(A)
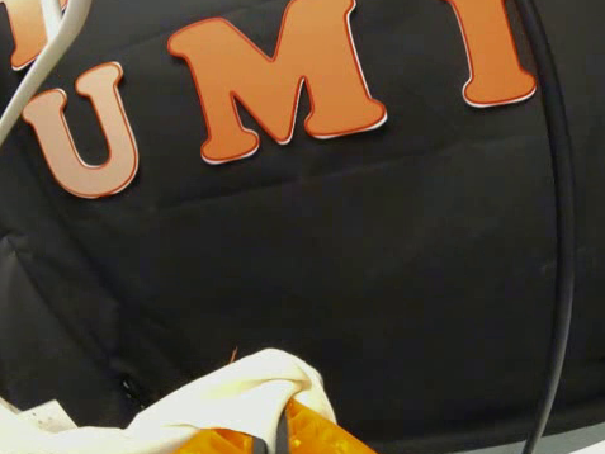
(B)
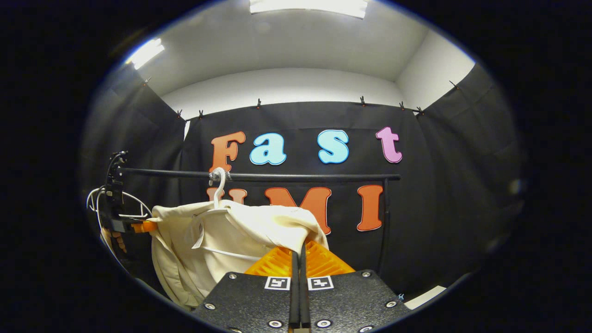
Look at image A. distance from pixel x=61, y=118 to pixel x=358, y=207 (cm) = 68
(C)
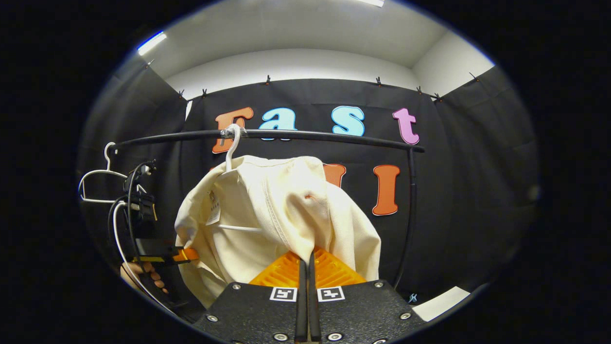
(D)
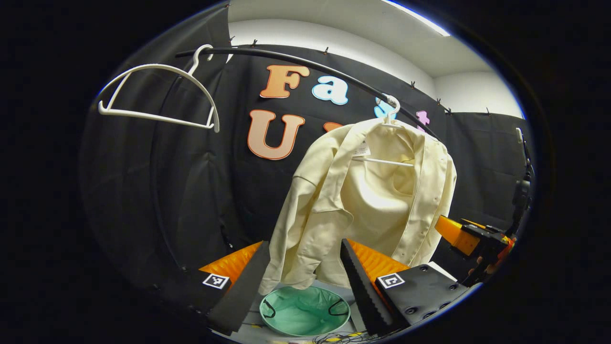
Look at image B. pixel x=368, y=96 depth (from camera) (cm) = 144
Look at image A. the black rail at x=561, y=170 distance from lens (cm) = 28
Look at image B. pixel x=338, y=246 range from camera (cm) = 70
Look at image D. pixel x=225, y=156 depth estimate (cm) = 86
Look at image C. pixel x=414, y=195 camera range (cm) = 32
